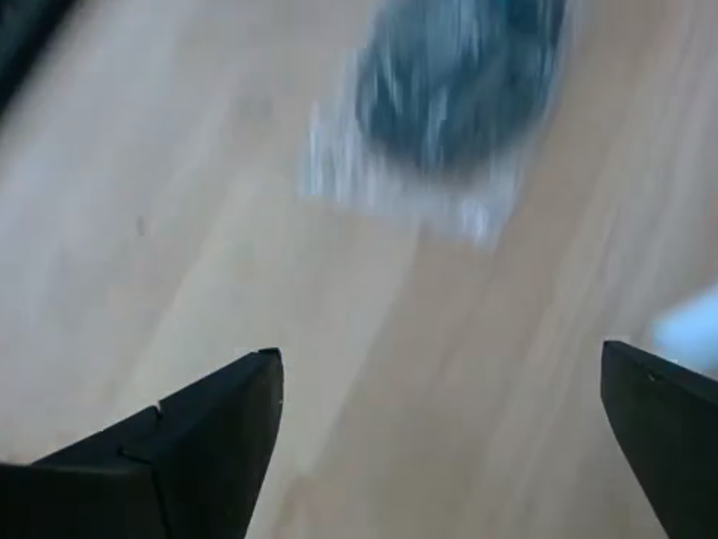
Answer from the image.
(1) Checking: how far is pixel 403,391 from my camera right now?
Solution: Somewhere near 6.1 in.
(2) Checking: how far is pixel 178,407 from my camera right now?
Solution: Somewhere near 3.0 in.
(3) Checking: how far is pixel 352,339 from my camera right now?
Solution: Somewhere near 6.6 in.
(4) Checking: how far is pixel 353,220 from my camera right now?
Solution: Somewhere near 7.2 in.
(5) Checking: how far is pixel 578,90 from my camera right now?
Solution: Somewhere near 6.4 in.
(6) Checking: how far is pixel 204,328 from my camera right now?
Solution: Somewhere near 7.7 in.
